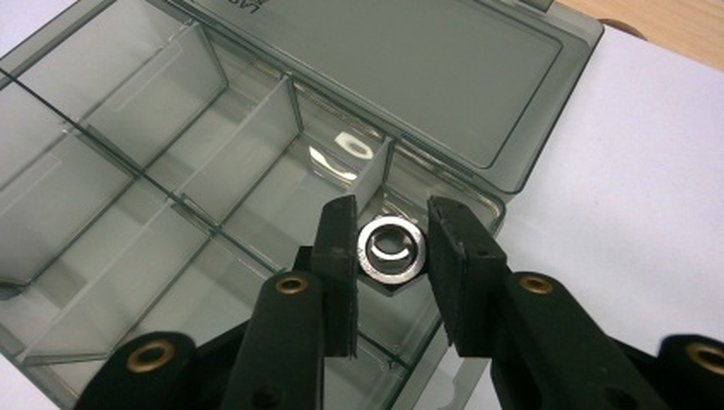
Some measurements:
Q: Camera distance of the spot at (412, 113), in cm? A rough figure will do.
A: It's 18 centimetres away.
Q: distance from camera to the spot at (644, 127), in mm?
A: Roughly 189 millimetres from the viewpoint.
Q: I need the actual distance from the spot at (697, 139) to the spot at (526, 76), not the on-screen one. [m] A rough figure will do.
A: About 0.09 metres, straight-line.
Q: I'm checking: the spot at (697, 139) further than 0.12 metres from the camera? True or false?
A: True.
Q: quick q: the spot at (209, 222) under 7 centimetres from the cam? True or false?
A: False.
